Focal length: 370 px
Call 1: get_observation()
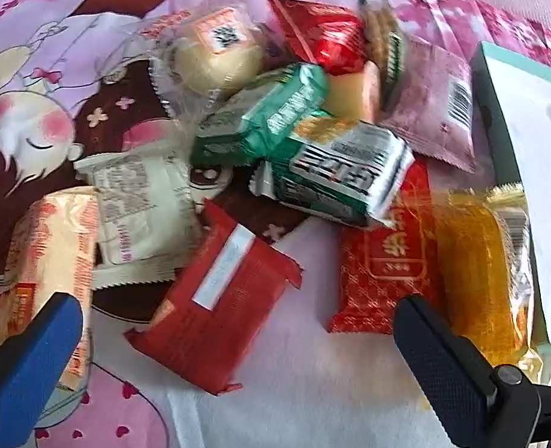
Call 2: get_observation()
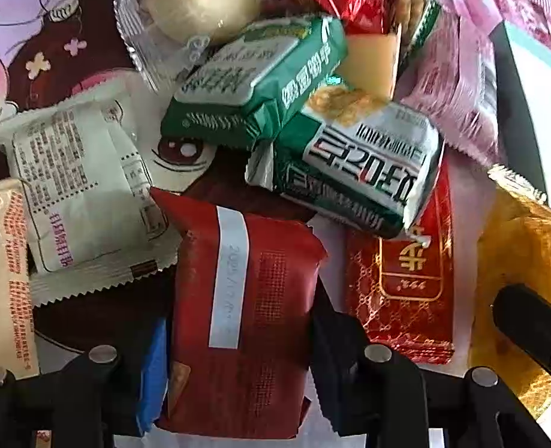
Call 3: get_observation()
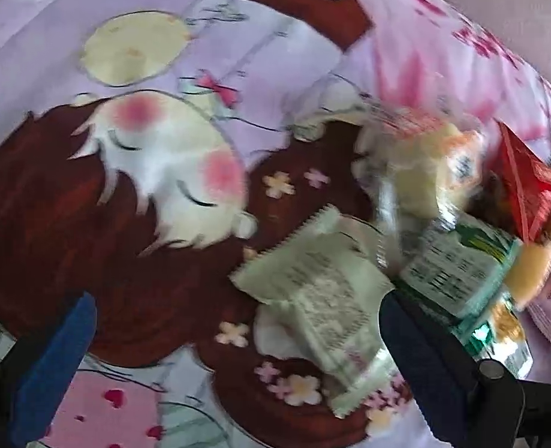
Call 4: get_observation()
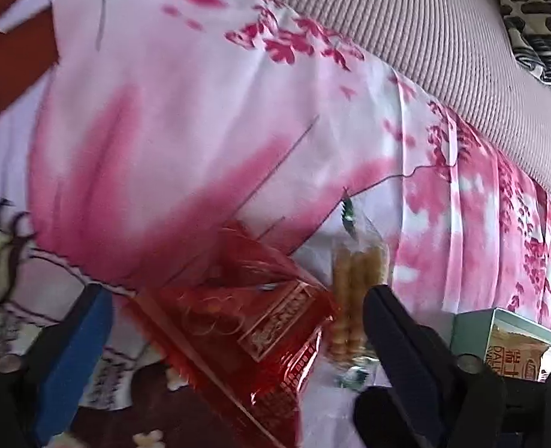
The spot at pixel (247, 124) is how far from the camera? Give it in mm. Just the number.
180

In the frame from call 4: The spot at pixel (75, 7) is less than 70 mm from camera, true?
No.

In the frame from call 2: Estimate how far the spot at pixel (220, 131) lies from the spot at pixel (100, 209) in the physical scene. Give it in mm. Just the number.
52

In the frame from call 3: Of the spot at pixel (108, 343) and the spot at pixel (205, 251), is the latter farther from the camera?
Yes.

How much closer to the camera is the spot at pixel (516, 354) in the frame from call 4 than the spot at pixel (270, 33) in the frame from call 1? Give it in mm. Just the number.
48

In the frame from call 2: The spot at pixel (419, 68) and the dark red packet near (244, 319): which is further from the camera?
spot at pixel (419, 68)

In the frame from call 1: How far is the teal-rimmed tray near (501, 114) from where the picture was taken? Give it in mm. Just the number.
204

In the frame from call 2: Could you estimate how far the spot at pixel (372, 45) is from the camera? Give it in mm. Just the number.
152

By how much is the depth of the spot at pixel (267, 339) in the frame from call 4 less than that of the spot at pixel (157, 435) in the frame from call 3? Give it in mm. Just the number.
35

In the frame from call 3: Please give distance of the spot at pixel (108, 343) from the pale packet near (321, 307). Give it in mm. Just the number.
97

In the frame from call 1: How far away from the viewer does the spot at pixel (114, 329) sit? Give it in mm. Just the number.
160

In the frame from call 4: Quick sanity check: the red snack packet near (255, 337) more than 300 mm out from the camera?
No.

